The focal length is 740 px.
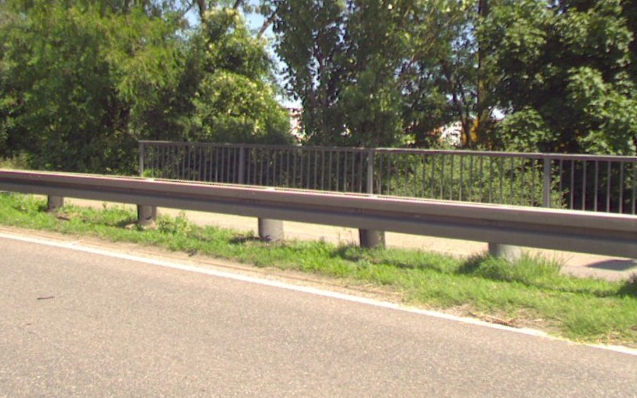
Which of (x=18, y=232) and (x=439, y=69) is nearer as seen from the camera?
(x=18, y=232)

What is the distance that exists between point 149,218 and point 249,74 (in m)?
6.31

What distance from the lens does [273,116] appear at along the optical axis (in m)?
15.4

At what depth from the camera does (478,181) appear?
9.98 metres

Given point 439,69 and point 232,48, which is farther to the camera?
point 439,69

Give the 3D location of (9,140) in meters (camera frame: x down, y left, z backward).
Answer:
(-0.62, 3.42, -7.99)

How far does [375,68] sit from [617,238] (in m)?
5.54

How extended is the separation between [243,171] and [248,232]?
4226 millimetres

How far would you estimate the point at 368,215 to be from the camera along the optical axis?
22.8 ft

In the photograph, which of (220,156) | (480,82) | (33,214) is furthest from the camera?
(480,82)

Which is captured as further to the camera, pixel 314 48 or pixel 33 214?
pixel 314 48

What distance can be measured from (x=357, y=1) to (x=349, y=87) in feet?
4.42

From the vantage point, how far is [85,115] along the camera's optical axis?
54.7 feet

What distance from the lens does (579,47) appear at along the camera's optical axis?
38.0 ft

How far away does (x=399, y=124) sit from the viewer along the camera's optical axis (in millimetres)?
11355

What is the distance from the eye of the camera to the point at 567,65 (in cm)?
1219

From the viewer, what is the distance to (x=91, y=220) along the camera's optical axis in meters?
9.68

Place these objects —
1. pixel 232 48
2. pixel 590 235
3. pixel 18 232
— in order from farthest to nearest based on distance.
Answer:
pixel 232 48 > pixel 18 232 > pixel 590 235

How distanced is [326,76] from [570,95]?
4.96 m

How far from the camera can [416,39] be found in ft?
34.6

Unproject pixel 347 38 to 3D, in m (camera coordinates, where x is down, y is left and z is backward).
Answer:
(-2.34, -0.43, -11.03)

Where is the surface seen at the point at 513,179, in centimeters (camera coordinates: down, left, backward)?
(-28, -267, -1047)

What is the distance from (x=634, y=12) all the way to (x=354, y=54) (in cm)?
453
